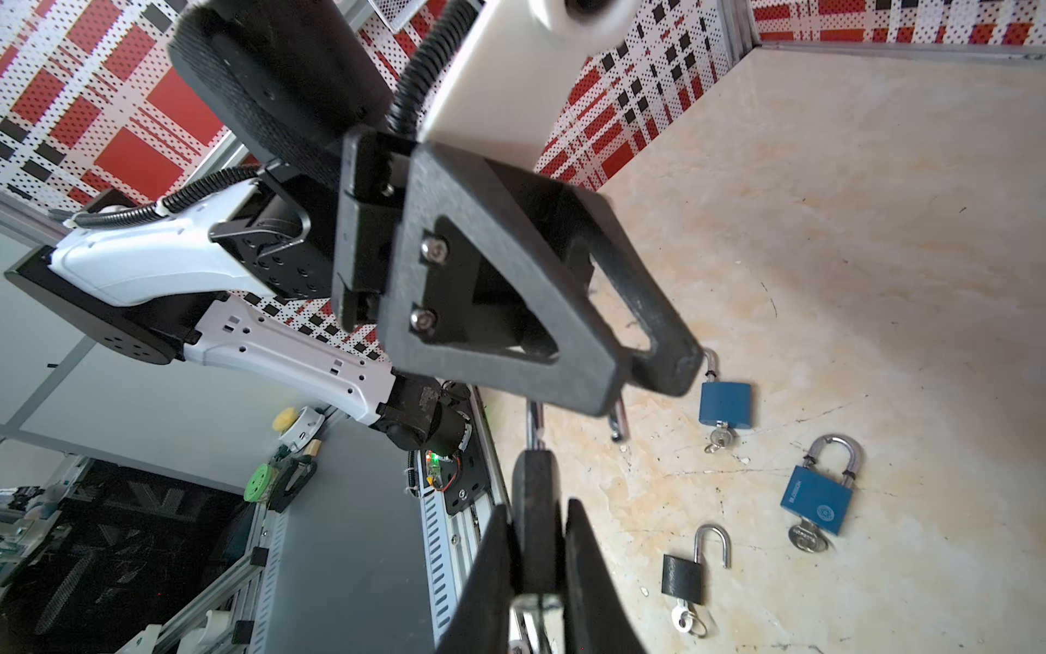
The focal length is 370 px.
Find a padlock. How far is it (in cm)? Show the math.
Location: (815, 498)
Endpoints: (808, 520), (842, 435)
Apparent size = sqrt((842 - 808)^2 + (520 - 435)^2) = 92 px
True size ≈ 7.4 cm
Depth = focal length * true size / apparent size = 370 * 7.4 / 92 = 29.8 cm
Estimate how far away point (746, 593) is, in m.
0.289
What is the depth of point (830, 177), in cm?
43.3
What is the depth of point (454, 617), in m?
0.061
